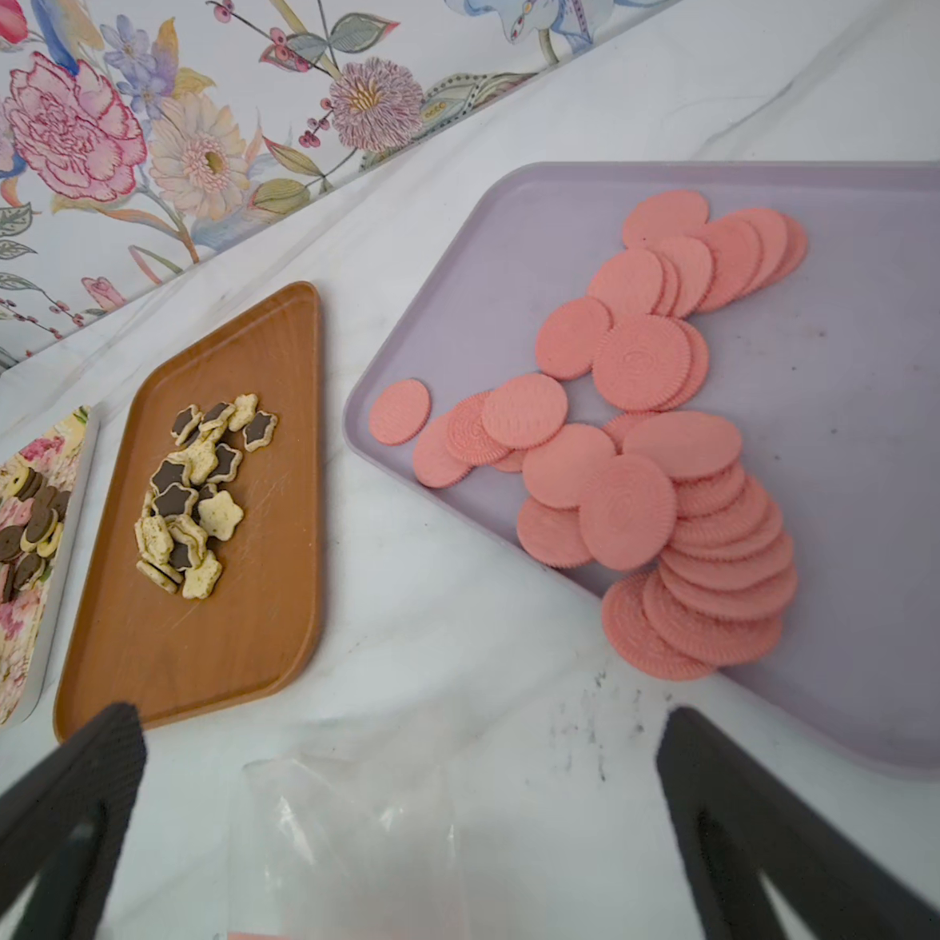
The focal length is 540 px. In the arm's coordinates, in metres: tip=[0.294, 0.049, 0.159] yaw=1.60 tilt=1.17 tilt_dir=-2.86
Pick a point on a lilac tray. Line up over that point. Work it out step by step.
Lilac tray: at (938, 382)
Going straight down, the gripper lands at: (602, 812)
Gap right in the picture ≈ 0.151 m
Gap up in the picture ≈ 0.121 m
Picture right, in the arm's axes = (cos(yaw), sin(yaw)) = (cos(1.60), sin(1.60)) = (-0.029, 1.000)
Picture up, in the arm's axes = (-sin(yaw), cos(yaw)) = (-1.000, -0.029)
Move = gap right · picture right + gap up · picture up = 0.151 · (-0.029, 1.000) + 0.121 · (-1.000, -0.029) = (-0.125, 0.147) m
Target = tip + move = (0.294, 0.049) + (-0.125, 0.147) = (0.169, 0.196) m
Distance to move = √((-0.125)² + 0.147²) = 0.193 m
Lined up before moving (within 0.02 m)? 0.193 ≥ 0.02, so no
